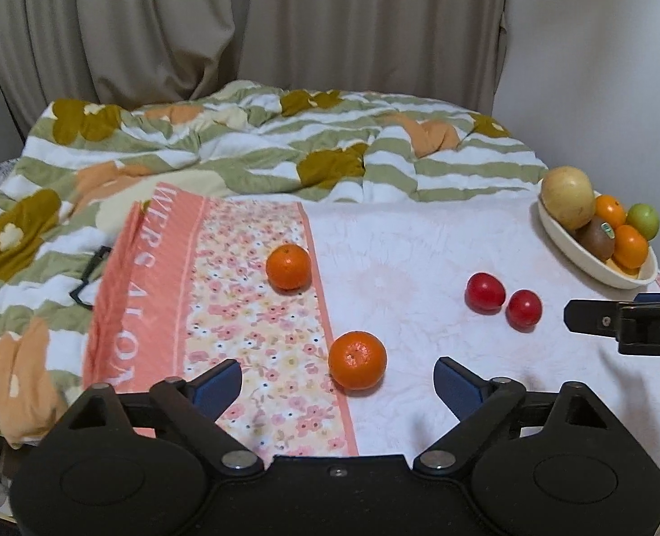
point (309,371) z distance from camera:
8.6 inches
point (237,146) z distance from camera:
30.3 inches
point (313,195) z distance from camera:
26.5 inches
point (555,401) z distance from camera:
3.0 inches
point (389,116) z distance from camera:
36.0 inches
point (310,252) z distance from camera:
11.6 inches
